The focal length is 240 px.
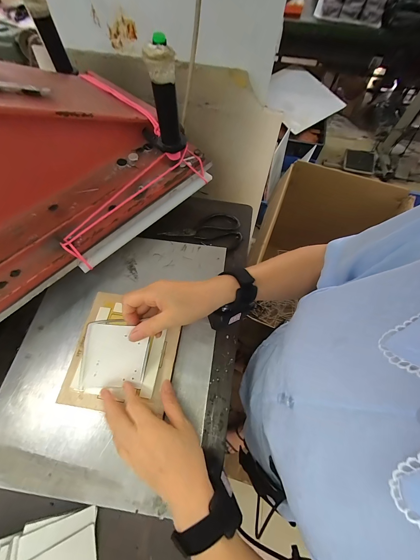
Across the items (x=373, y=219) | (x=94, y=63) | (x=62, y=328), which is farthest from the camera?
(x=373, y=219)

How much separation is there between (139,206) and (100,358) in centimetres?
25.9

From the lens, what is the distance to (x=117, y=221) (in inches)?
16.07

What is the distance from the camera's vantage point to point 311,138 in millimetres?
2095

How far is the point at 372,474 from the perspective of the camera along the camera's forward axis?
0.590 feet

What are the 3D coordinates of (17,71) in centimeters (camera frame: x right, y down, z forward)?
(-30.5, -33.1, 37.6)

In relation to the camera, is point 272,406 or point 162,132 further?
point 162,132

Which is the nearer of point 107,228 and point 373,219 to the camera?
point 107,228

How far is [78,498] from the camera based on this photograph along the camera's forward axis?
31.6 cm

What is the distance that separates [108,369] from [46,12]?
60.8 centimetres

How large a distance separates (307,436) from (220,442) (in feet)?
0.612

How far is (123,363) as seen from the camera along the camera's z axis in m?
0.338

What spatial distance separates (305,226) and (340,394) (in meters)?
1.273

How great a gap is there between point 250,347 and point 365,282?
852 millimetres

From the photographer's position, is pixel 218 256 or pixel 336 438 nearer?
pixel 336 438

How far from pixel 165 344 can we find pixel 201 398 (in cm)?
10.1

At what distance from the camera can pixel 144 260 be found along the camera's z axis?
1.558ft

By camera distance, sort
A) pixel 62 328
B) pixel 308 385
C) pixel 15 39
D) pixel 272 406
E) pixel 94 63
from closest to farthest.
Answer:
pixel 308 385 < pixel 272 406 < pixel 62 328 < pixel 94 63 < pixel 15 39

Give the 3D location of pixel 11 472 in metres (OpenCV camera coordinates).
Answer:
(-0.272, 0.264, 0.326)

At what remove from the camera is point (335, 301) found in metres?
0.253

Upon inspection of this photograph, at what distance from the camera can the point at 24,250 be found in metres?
0.352

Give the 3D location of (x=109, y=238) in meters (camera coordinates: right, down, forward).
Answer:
(-0.174, -0.073, 0.412)

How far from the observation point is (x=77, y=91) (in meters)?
0.460
